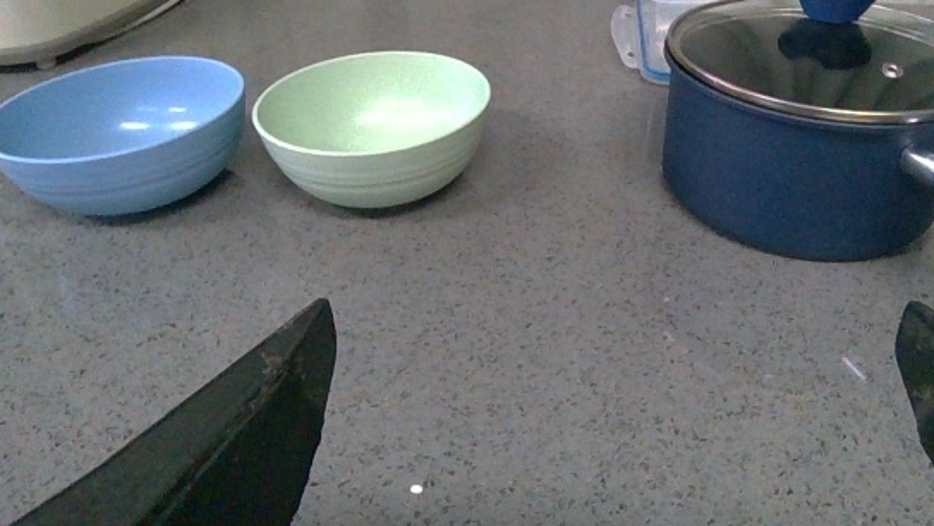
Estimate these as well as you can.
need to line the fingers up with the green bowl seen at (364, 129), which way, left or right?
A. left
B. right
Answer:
A. left
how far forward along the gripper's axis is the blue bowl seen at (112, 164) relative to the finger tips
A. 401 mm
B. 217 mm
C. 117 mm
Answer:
B. 217 mm
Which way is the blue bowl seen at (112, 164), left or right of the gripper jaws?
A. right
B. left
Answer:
B. left
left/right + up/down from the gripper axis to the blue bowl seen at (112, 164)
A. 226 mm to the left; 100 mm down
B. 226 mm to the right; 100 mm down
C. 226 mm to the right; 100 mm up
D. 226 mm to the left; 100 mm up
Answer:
A. 226 mm to the left; 100 mm down
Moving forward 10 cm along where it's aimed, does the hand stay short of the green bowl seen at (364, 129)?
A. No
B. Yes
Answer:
B. Yes
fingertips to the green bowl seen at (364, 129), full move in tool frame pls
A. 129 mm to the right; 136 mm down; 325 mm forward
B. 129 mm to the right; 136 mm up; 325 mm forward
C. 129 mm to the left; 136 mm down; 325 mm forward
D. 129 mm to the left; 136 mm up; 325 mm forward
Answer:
C. 129 mm to the left; 136 mm down; 325 mm forward
